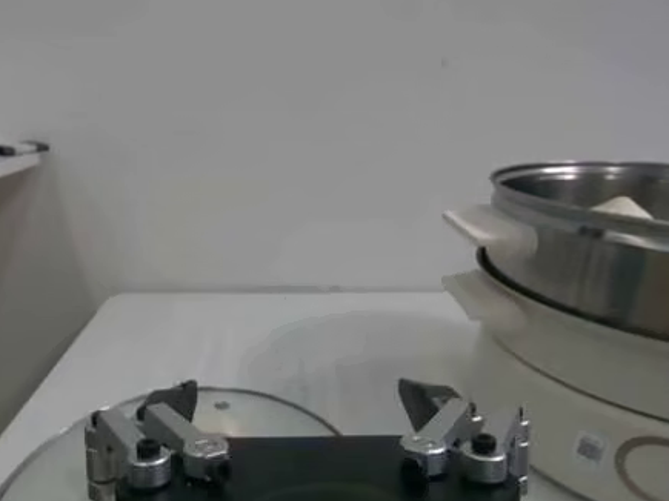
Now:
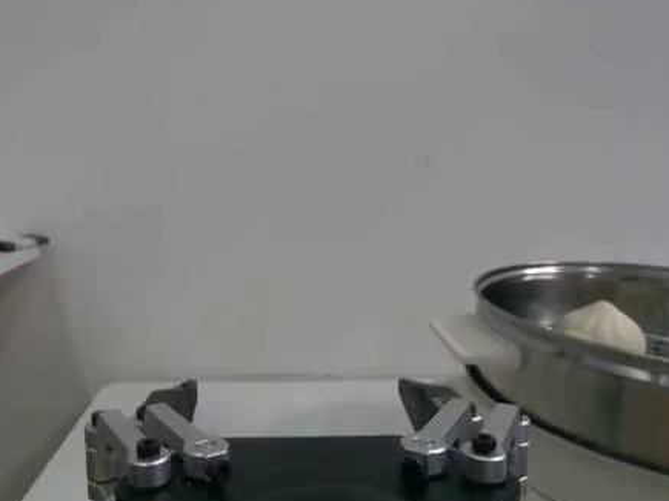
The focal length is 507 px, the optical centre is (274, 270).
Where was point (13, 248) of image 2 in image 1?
[12, 152]
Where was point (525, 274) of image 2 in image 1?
[543, 173]
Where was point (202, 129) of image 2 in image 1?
[205, 26]
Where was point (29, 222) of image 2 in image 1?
[25, 129]
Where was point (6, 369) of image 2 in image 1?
[11, 280]
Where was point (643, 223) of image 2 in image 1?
[665, 132]
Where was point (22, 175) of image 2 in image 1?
[17, 77]
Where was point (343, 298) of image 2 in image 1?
[350, 209]
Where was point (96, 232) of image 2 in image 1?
[96, 138]
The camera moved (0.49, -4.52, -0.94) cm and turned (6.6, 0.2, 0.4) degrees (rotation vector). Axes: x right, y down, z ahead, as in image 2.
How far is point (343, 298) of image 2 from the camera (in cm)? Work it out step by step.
Match in image 1: (350, 209)
Lens distortion: small
With the camera's turn undone = (350, 209) rotated by (-6.6, -0.2, -0.4) degrees = (347, 267)
Disparity in y = 267 - 298 = -31 px
Pixels from centre = 267 - 270 = -3 px
Depth = (focal length · move down - pixels from centre · move ahead) / disparity = (507 · (-4.52) - (-3) · (-0.94)) / (-31) = (-2291.64 - 2.82) / (-31) = -2294.46 / (-31) = 74.0 cm
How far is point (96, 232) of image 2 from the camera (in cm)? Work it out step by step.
Match in image 1: (96, 138)
Lens distortion: small
With the camera's turn undone = (96, 138) rotated by (-6.6, -0.2, -0.4) degrees = (97, 200)
Disparity in y = 200 - 232 = -32 px
Pixels from centre = 200 - 270 = -70 px
Depth = (focal length · move down - pixels from centre · move ahead) / disparity = (507 · (-4.52) - (-70) · (-0.94)) / (-32) = (-2291.64 - 65.8) / (-32) = -2357.44 / (-32) = 73.7 cm
